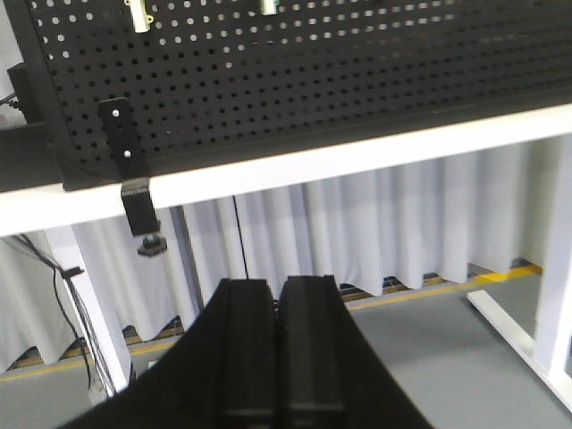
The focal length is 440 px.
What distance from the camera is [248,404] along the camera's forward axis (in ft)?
0.25

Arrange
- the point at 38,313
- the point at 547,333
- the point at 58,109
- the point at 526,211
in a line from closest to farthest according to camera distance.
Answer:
the point at 58,109, the point at 547,333, the point at 38,313, the point at 526,211

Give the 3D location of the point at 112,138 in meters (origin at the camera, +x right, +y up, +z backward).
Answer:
(-0.180, 0.064, -0.484)

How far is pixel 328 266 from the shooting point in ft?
4.66

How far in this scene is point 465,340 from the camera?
1339 mm

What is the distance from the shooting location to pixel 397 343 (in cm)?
135.9

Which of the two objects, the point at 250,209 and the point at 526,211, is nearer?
the point at 250,209

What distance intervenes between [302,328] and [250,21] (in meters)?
0.43

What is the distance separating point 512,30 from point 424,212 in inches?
38.96

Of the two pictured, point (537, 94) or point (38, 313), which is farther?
point (38, 313)

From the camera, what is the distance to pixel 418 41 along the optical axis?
0.51 m

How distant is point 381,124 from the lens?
541mm

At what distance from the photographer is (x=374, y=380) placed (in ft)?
0.25

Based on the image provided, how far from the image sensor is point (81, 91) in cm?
46.3

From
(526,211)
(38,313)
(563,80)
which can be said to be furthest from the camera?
(526,211)

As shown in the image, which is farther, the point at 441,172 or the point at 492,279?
the point at 492,279

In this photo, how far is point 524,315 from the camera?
141.9cm

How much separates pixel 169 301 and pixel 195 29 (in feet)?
3.78

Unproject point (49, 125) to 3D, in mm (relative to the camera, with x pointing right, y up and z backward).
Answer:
(-241, 75, -471)

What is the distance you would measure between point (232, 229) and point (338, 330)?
1219 millimetres

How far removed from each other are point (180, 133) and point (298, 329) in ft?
1.42

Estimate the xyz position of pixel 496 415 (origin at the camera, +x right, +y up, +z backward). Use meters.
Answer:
(0.550, -0.549, -1.112)

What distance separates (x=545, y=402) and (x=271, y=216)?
86.4cm
